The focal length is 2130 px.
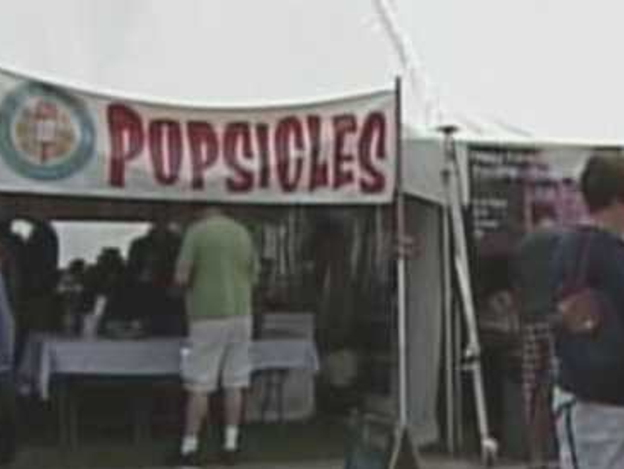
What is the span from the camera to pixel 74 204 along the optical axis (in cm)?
1596

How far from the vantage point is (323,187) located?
13512 millimetres

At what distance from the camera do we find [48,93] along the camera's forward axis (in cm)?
1305

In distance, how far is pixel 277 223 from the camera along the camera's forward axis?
19.3m

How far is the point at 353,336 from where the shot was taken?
1717 cm

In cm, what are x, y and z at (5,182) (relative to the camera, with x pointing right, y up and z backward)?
(-179, 30, -1289)

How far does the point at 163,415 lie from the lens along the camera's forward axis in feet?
50.8

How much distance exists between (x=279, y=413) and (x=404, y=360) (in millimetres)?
1942

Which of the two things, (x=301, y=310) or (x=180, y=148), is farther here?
(x=301, y=310)

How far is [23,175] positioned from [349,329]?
4948 millimetres

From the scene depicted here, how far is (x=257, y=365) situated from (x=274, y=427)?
1133mm

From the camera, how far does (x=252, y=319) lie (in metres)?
14.3

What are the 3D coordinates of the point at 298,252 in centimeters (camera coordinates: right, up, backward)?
(-12, -16, -1877)

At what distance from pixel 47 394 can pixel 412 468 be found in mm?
5623

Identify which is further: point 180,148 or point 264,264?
point 264,264

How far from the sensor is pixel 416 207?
14588mm

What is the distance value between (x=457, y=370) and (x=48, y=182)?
3026mm

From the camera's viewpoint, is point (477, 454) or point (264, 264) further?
point (264, 264)

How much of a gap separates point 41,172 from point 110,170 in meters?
0.42

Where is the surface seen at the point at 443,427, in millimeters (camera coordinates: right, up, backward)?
(887, -1305, -14417)

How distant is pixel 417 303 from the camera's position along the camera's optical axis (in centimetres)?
1433
